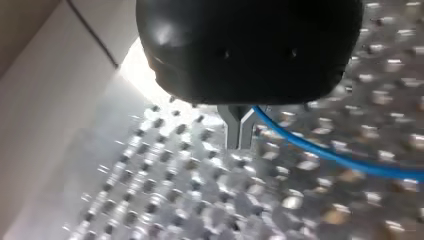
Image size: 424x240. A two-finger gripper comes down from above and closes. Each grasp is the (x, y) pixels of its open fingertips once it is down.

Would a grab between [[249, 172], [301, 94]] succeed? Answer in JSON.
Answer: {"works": true}

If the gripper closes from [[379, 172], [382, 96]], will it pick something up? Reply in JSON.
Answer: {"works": false, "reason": "misses"}

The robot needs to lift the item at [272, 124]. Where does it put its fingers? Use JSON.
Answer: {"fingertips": [[265, 174], [306, 101]]}

